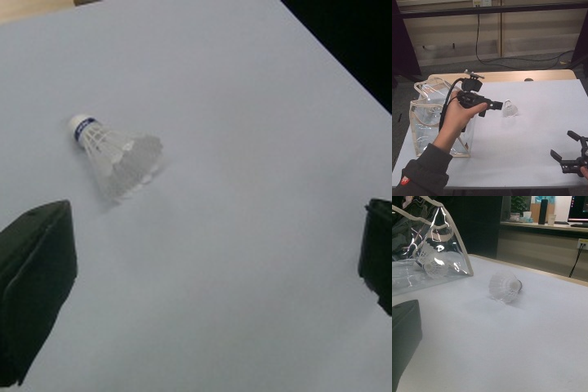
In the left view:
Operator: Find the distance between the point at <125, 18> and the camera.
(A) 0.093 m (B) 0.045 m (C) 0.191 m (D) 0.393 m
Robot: D
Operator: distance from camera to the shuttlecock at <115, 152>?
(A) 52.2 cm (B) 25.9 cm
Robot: B
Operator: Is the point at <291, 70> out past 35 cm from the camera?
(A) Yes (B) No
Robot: A
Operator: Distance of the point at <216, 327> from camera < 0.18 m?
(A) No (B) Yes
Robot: A
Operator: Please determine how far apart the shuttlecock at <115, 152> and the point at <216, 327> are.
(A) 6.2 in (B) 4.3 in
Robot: A
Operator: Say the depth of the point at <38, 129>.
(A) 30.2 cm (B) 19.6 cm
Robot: A
